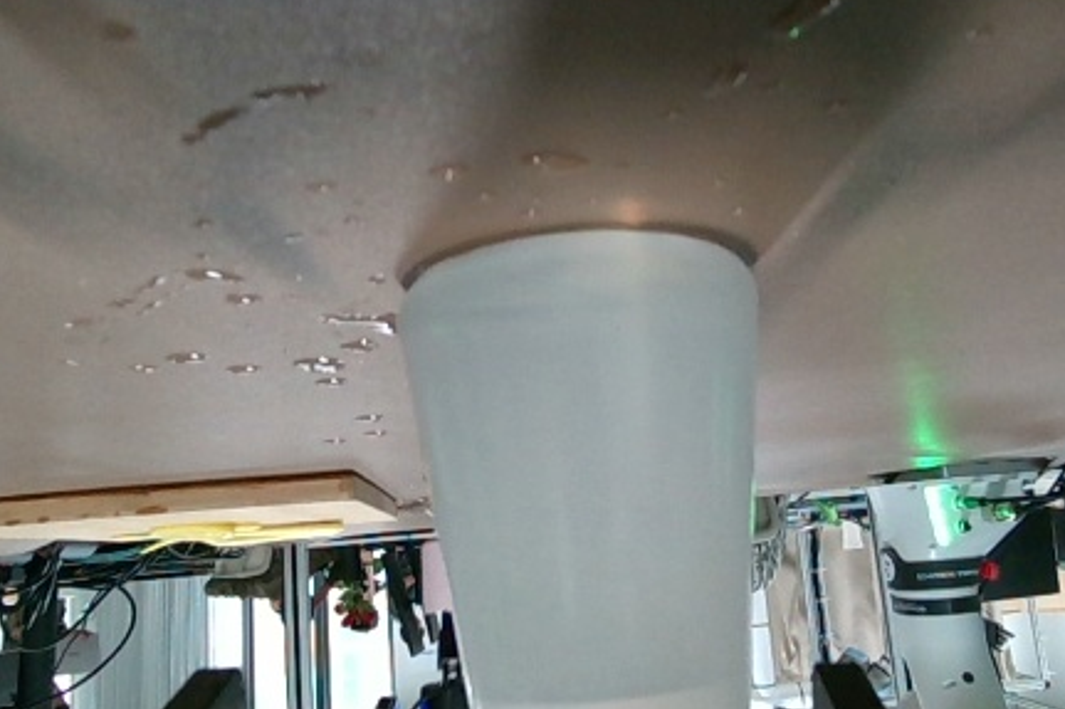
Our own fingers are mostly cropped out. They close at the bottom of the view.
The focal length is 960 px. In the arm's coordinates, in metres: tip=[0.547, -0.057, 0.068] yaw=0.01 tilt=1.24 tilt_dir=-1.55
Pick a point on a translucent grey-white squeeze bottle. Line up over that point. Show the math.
Translucent grey-white squeeze bottle: pixel (591, 571)
Spot straight below the gripper: (510, 264)
Offset right in the picture ≈ 0.011 m
Offset up in the picture ≈ 0.013 m, after correcting for the viewing angle (in raw pixels, the point is below the landing spot)
Picture right, in the arm's axes = (cos(yaw), sin(yaw)) = (cos(0.01), sin(0.01)) = (1.000, 0.010)
Picture up, in the arm's axes = (-sin(yaw), cos(yaw)) = (-0.010, 1.000)
Move = offset right × picture right + offset up × picture up = 0.011 × (1.000, 0.010) + 0.013 × (-0.010, 1.000) = (0.011, 0.013) m
Goal = tip + move = (0.547, -0.057) + (0.011, 0.013) = (0.558, -0.044) m
Distance to move = √(0.011² + 0.013²) = 0.017 m
Lined up before the move (within 0.02 m)? 0.017 < 0.02, so yes
